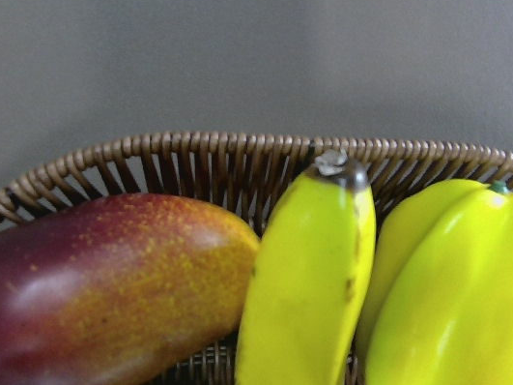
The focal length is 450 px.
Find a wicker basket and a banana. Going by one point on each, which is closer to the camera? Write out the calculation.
Wicker basket: pixel (240, 172), depth ≈ 16.6 cm
Banana: pixel (313, 264), depth ≈ 11.3 cm
Comparison: 11.3 < 16.6
Closer to the camera: banana
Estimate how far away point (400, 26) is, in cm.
20.6
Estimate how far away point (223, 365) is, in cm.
19.9
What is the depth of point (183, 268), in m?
0.134
